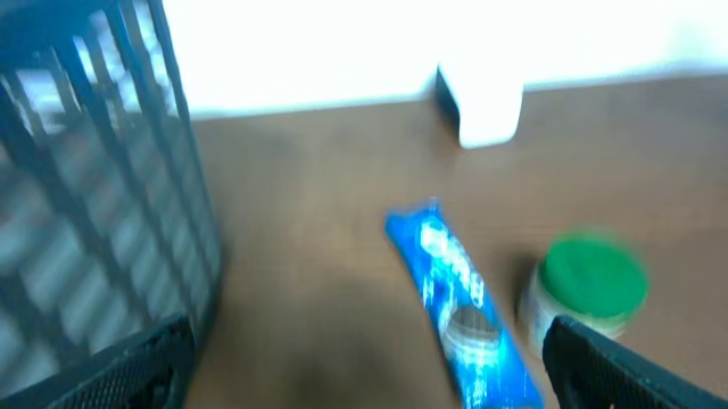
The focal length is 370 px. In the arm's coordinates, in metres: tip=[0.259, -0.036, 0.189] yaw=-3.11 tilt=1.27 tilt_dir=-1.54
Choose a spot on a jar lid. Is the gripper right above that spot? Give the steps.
Jar lid: pixel (593, 274)
Where the gripper would land: below the image
Offset right in the image ≈ 0.157 m
Offset up in the image ≈ 0.104 m
Image right, in the arm's axes = (cos(yaw), sin(yaw)) = (cos(-3.11), sin(-3.11)) = (-1.000, -0.032)
Image up, in the arm's axes = (-sin(yaw), cos(yaw)) = (0.032, -1.000)
Move = offset right × image right + offset up × image up = 0.157 × (-1.000, -0.032) + 0.104 × (0.032, -1.000) = (-0.154, -0.109) m
Target = tip + move = (0.259, -0.036) + (-0.154, -0.109) = (0.105, -0.145) m
Distance to move = √((-0.154)² + (-0.109)²) = 0.189 m
Lined up (within 0.02 m)? 0.189 ≥ 0.02, so no
